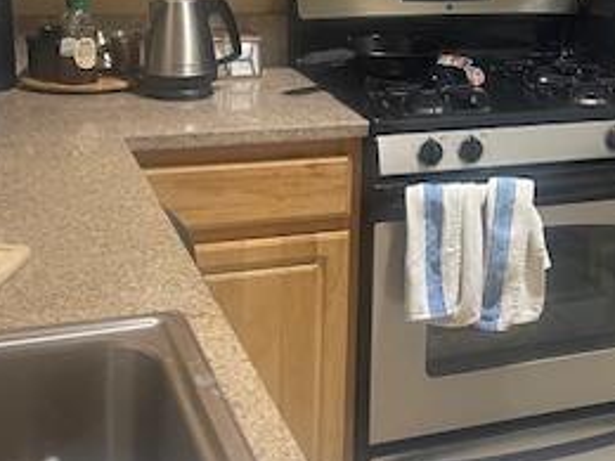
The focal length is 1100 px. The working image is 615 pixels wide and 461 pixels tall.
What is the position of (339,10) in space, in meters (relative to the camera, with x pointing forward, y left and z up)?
(2.61, -0.07, 0.52)

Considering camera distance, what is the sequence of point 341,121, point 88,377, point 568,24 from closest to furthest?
point 88,377 < point 341,121 < point 568,24

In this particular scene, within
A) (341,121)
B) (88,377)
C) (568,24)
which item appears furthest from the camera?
(568,24)

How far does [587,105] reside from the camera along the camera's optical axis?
224 cm

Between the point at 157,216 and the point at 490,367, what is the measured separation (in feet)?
3.45

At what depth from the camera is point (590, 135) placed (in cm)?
221

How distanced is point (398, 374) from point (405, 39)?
2.77 ft

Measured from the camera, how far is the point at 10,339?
1.14 meters

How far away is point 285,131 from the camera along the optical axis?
6.85ft

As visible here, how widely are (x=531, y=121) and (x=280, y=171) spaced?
512mm

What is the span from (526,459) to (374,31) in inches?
41.3

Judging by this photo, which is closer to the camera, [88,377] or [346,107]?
[88,377]

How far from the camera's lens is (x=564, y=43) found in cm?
280

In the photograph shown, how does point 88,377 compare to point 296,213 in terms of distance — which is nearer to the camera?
point 88,377

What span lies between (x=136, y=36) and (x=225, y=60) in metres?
0.20

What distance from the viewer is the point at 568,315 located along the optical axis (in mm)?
2396

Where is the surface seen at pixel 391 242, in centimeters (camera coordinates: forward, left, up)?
(218, -17, -2)

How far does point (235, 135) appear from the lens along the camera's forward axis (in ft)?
6.75

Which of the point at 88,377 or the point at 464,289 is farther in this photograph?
the point at 464,289

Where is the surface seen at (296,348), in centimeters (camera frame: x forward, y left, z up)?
(226, 2, -23)

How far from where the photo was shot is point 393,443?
2.35 metres

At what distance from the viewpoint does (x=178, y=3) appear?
2248 millimetres

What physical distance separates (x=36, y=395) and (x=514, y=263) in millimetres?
1232
